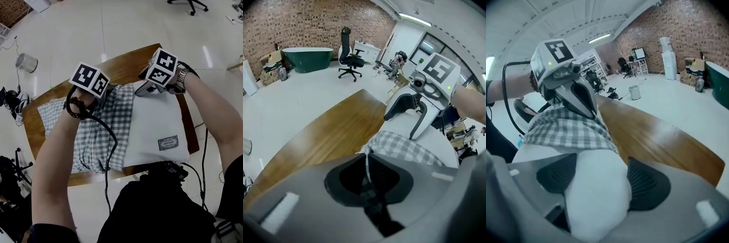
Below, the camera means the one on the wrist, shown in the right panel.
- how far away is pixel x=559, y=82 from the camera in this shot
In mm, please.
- ~133mm
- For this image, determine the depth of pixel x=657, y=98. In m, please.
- ~1.381m
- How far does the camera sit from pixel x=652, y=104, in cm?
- ~134.0cm
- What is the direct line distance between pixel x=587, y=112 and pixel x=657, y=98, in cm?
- ~173.3cm
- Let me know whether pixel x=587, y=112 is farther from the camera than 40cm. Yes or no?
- no
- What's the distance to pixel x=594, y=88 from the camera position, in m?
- ~3.099m
